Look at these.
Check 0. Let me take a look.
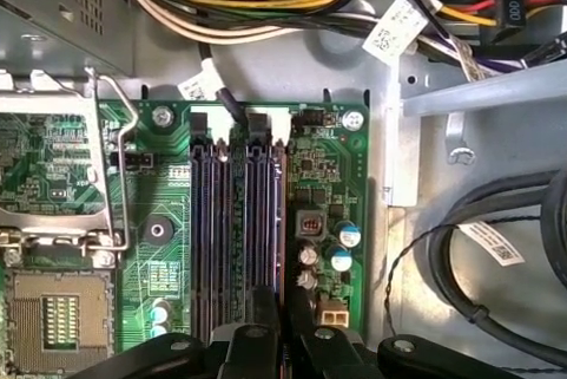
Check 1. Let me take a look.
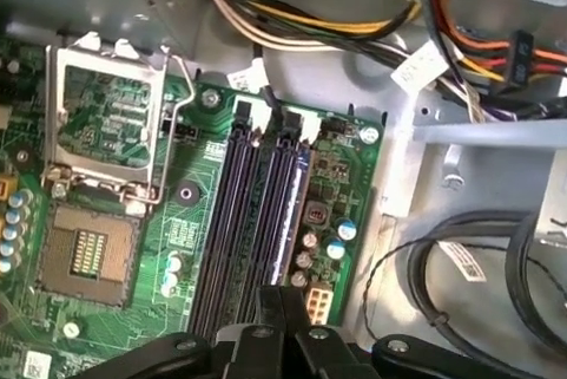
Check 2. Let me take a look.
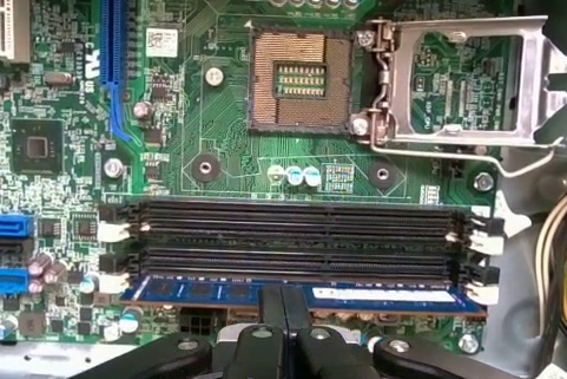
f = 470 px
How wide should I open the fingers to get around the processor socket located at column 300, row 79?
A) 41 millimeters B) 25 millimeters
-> A
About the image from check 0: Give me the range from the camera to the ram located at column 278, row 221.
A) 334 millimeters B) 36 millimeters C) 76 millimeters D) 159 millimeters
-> D
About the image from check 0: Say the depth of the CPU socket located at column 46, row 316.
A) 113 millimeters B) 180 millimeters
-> B
